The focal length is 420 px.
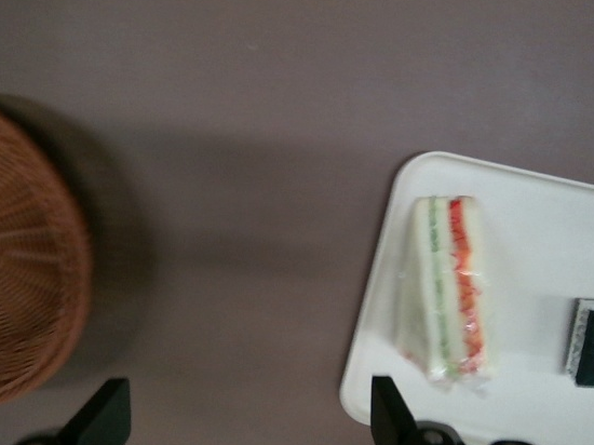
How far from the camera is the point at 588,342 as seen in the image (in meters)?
0.35

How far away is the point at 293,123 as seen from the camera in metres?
0.35

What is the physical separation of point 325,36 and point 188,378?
1.134 feet

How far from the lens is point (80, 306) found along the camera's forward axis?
0.35 metres

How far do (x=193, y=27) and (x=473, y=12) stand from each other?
8.84 inches

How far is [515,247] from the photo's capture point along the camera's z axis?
0.36 meters

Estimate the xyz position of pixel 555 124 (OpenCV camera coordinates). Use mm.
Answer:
(210, -79, 329)

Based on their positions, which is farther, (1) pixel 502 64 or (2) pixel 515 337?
(2) pixel 515 337

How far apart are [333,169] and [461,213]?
111mm

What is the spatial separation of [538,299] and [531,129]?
0.15 m

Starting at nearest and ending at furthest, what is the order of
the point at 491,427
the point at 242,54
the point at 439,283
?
the point at 439,283 → the point at 242,54 → the point at 491,427

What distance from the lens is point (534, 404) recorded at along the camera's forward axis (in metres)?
0.39

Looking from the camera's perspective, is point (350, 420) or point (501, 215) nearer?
point (501, 215)

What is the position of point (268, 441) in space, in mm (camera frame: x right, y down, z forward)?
(-29, 223, 432)

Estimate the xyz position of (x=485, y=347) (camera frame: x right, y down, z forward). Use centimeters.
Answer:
(12.6, 8.4, 27.8)

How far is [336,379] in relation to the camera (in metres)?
0.41

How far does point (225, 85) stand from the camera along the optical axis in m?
0.35

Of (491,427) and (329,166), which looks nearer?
(329,166)

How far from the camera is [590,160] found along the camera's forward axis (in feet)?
1.09

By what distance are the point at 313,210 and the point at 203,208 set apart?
0.10 m

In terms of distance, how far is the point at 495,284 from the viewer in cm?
36.7

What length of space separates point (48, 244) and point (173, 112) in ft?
0.55

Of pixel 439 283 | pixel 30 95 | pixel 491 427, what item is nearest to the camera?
pixel 439 283
